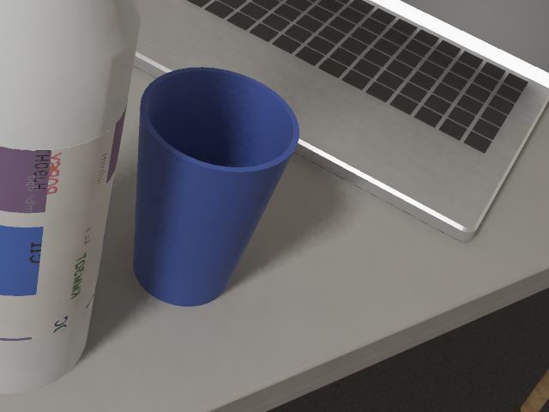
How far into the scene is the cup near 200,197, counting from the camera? 43.0 centimeters
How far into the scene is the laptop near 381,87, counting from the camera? 66.5 centimeters
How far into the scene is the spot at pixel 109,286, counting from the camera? 49.3 centimeters
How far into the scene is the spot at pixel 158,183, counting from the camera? 43.6 centimeters
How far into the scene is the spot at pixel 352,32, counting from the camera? 71.0 centimeters
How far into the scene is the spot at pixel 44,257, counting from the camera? 37.5 centimeters
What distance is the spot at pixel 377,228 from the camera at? 57.6 centimeters
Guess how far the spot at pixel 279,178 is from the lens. 44.7 centimeters
